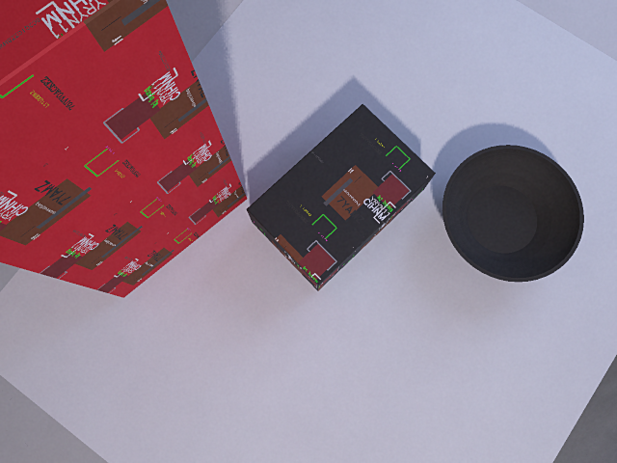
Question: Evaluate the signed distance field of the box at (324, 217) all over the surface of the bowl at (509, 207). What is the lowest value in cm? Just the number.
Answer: 1.1

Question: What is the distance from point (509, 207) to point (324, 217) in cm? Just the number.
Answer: 14.2

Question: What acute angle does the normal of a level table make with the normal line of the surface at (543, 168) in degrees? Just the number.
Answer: 53

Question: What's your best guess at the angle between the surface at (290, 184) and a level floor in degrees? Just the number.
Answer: 0

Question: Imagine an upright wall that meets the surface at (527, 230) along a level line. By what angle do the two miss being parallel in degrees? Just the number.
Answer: 90

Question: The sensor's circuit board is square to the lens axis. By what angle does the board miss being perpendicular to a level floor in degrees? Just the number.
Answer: 78

